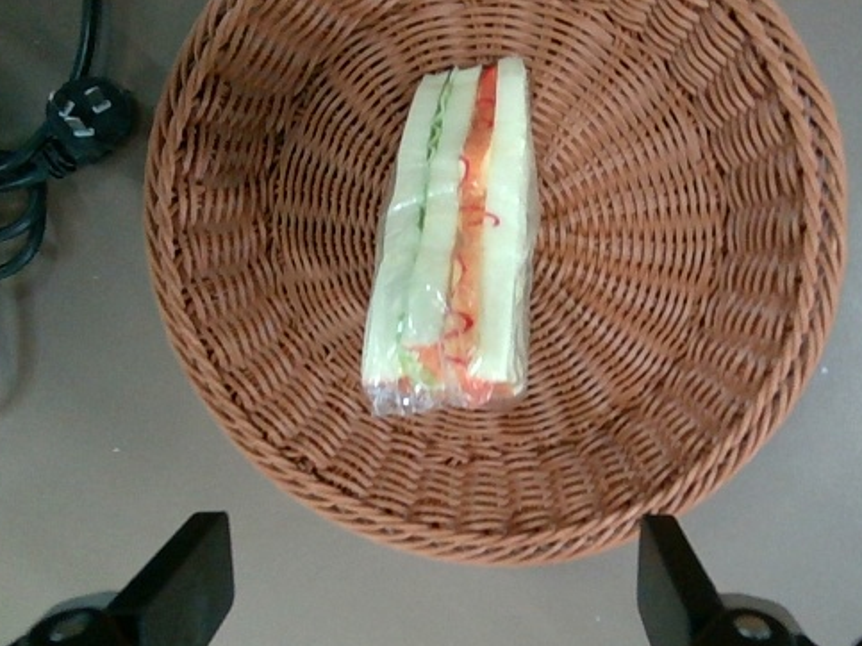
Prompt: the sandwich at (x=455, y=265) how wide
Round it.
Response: 6 cm

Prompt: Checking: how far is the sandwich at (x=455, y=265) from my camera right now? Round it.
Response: 24 cm

